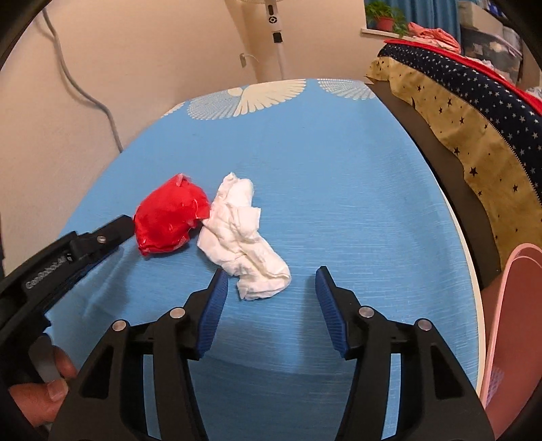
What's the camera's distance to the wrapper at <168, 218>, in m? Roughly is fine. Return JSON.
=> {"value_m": 0.14}
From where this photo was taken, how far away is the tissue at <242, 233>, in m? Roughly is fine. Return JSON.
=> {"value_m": 0.13}
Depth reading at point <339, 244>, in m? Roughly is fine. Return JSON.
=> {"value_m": 0.13}
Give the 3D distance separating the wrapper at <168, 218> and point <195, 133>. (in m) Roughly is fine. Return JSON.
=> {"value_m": 0.21}
